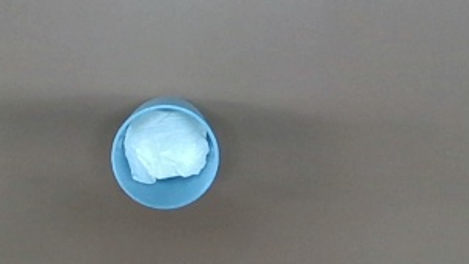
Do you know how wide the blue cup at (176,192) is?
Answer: 85 mm
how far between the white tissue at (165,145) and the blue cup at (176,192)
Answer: 38 mm
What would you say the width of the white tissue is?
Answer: 64 mm
